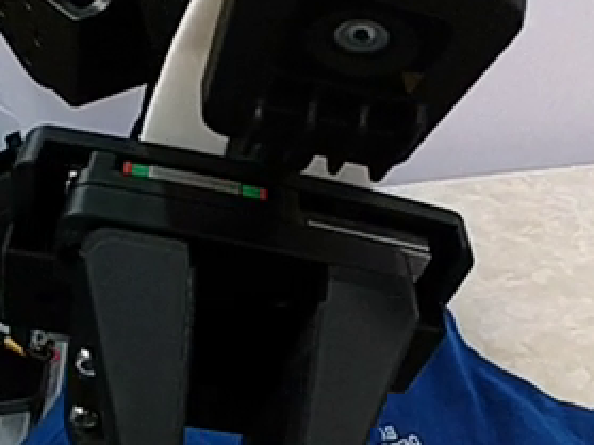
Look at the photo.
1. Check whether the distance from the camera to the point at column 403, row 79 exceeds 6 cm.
Yep.
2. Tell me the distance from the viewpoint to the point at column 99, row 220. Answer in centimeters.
Roughly 13.1 cm.
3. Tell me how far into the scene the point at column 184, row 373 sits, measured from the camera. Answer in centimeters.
I'd estimate 12.0 cm.
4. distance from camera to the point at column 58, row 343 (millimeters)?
I'd say 465 mm.
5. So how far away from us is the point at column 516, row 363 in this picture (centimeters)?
Its depth is about 44.7 cm.
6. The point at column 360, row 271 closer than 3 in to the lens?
Nope.
